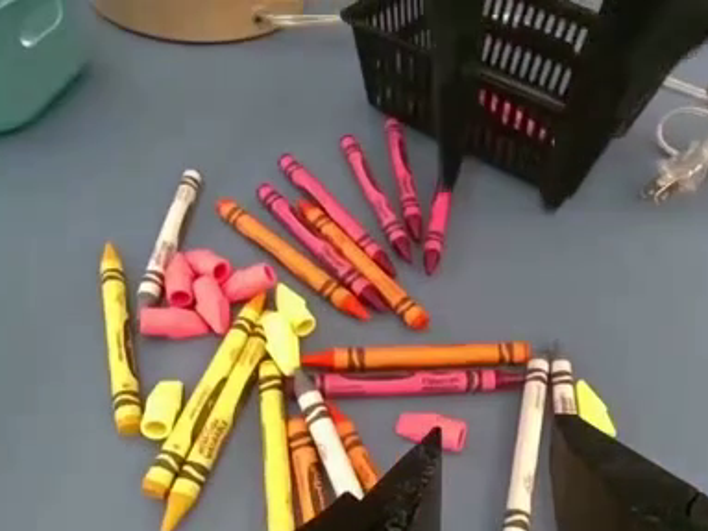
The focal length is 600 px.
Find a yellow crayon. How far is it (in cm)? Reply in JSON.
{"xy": [189, 424], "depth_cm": 20.7}
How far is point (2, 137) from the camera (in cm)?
28.9
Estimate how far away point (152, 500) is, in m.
0.20
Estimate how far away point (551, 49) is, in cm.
31.8
